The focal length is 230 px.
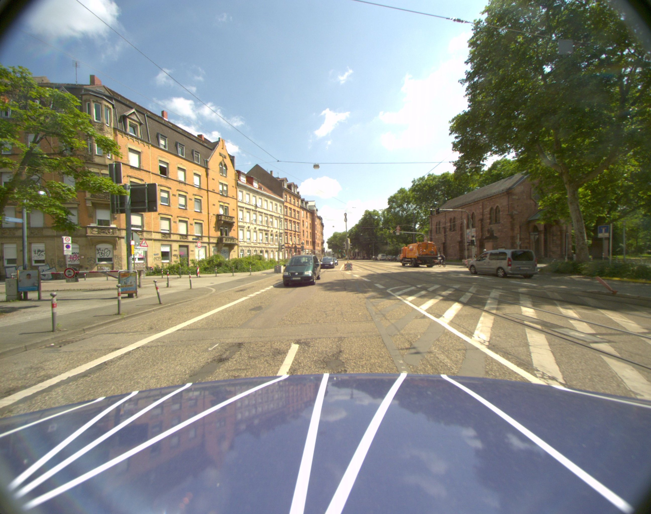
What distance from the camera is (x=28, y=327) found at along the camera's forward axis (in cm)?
610

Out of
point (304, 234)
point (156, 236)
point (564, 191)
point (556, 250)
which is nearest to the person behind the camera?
point (564, 191)

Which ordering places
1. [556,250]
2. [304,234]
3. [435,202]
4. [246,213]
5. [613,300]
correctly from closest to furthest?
[613,300], [556,250], [246,213], [435,202], [304,234]

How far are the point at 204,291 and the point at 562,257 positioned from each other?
132ft

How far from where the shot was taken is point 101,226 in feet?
75.3

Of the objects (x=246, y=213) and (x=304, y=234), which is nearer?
(x=246, y=213)

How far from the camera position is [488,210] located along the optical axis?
33.7m

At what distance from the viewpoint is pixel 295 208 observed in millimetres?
59085

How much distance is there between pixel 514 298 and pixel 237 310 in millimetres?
10406

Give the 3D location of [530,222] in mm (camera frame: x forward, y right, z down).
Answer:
(29899, 26600, -4837)

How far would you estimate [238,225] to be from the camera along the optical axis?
39.1 metres

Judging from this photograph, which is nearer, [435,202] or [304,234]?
[435,202]

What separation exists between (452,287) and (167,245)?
30.8m

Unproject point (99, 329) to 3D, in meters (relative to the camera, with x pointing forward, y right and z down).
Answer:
(5.90, -5.88, 1.81)

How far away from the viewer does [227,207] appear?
3722 cm

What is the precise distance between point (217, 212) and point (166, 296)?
27337 mm

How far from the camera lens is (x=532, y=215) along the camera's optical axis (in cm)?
3001

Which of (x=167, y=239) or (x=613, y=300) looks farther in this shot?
(x=167, y=239)

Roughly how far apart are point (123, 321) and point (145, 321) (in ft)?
1.71

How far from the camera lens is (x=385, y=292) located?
10987 millimetres

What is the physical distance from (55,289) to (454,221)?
49.6 meters

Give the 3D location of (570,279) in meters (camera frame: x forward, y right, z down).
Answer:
(14.74, 15.68, 1.28)

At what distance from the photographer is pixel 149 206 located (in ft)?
32.5
